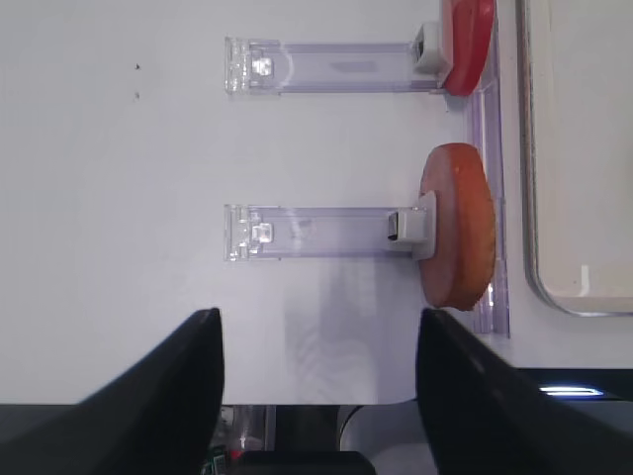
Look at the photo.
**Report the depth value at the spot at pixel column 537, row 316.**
It's roughly 32.4 cm from the lens.

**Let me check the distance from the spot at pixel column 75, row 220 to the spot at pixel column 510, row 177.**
I'd say 29.5 cm.

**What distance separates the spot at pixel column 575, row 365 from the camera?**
Roughly 32.2 cm.

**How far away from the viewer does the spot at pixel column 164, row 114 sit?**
The spot at pixel column 164, row 114 sits about 33.5 cm away.

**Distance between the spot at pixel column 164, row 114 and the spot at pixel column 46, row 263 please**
I'd say 12.6 cm.

